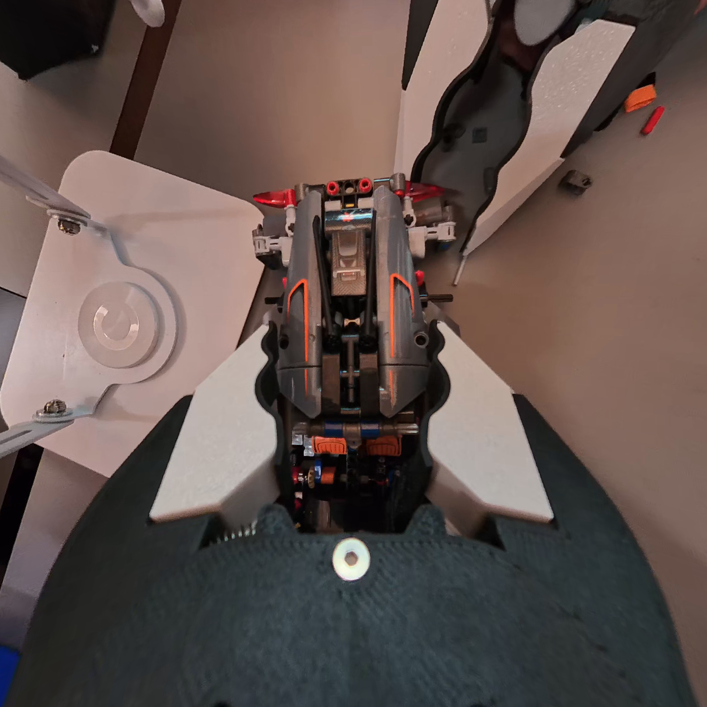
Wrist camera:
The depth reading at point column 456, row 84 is 0.136m.
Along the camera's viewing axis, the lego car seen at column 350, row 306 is 0.136m out.
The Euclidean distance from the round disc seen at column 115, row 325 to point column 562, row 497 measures 0.264m.
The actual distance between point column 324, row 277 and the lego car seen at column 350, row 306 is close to 0.017m.
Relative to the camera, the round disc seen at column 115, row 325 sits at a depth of 0.210m.
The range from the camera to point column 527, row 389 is 0.194m.
